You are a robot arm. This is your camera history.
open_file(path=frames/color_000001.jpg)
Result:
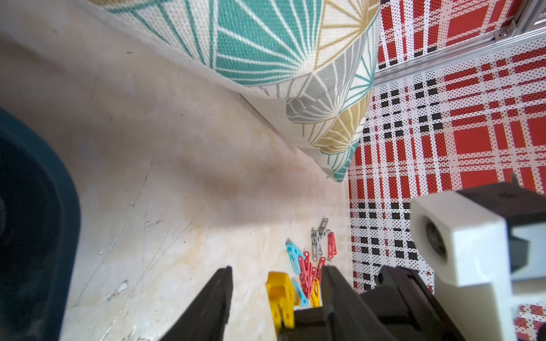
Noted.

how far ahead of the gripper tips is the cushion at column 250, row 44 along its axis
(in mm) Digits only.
70
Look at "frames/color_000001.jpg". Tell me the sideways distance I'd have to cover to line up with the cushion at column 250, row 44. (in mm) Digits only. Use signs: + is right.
-15
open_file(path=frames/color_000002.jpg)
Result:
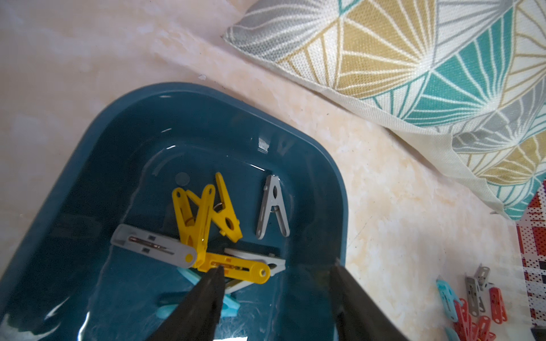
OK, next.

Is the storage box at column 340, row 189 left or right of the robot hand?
right
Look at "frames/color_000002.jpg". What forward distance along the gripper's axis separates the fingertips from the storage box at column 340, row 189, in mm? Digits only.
65
